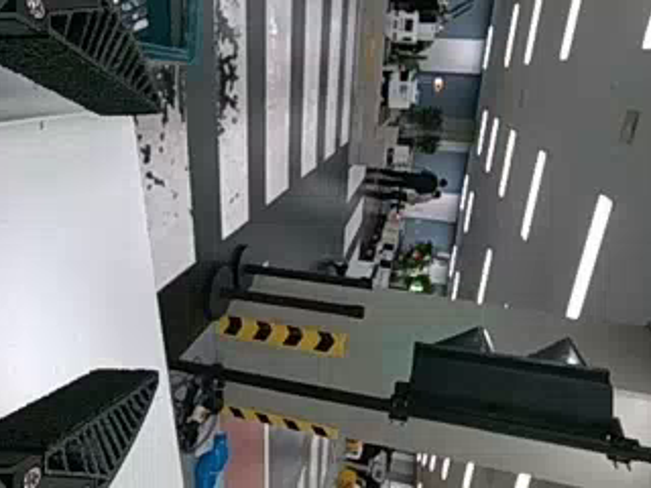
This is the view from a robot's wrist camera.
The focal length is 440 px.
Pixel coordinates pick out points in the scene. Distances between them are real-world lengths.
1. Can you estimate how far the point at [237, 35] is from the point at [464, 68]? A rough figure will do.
12.47 m
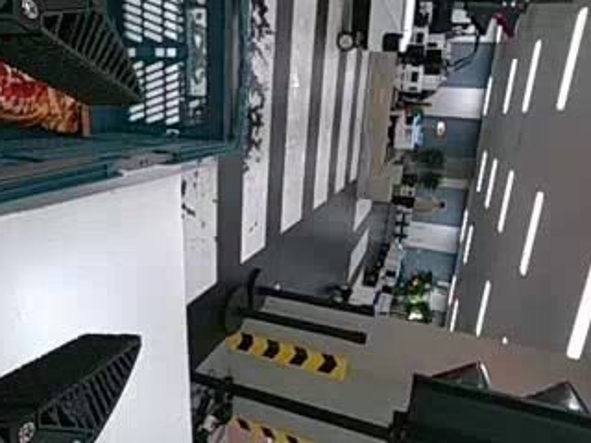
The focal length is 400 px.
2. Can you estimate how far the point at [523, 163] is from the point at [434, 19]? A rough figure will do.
3.85 m
